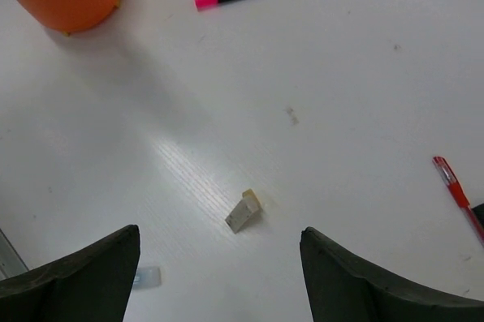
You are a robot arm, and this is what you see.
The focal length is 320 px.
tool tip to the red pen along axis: 0.170 m
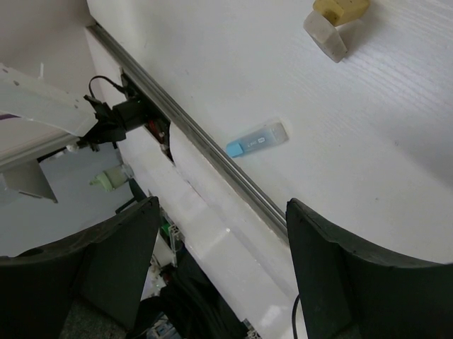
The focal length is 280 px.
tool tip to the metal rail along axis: 0.192 m
